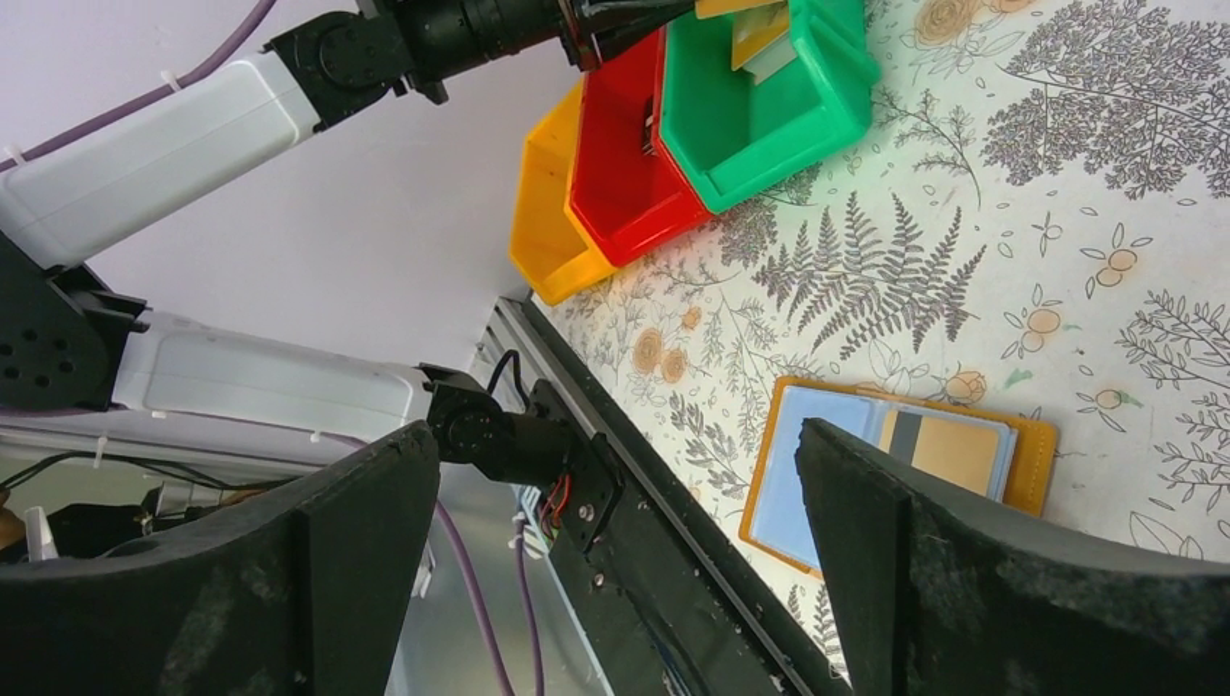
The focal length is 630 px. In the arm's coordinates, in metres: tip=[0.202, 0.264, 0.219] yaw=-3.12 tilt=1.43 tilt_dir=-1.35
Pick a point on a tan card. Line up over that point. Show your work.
Tan card: pixel (950, 448)
Going straight down, the gripper lands at: (1037, 525)
Error right in the picture ≈ -0.021 m
Error up in the picture ≈ 0.036 m
Picture right, in the arm's axes = (cos(yaw), sin(yaw)) = (cos(-3.12), sin(-3.12)) = (-1.000, -0.022)
Picture up, in the arm's axes = (-sin(yaw), cos(yaw)) = (0.022, -1.000)
Move = error right × picture right + error up × picture up = -0.021 × (-1.000, -0.022) + 0.036 × (0.022, -1.000) = (0.022, -0.036) m
Target = tip + move = (0.202, 0.264) + (0.022, -0.036) = (0.224, 0.228) m
Length of the move = √(0.022² + (-0.036)²) = 0.042 m
Lined up to begin with (within 0.02 m)? 0.042 ≥ 0.02, so no
